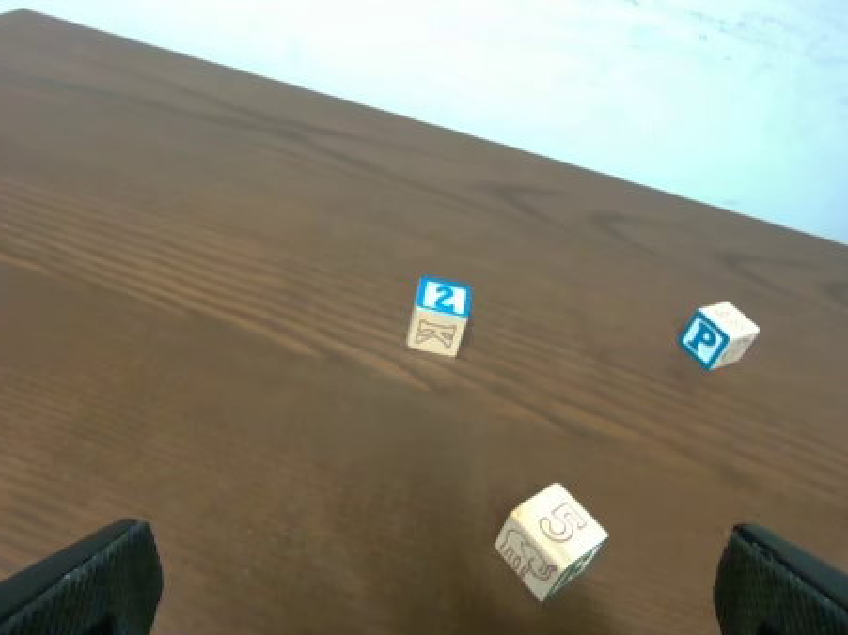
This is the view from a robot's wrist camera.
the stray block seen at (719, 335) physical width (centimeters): 4
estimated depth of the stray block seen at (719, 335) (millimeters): 375
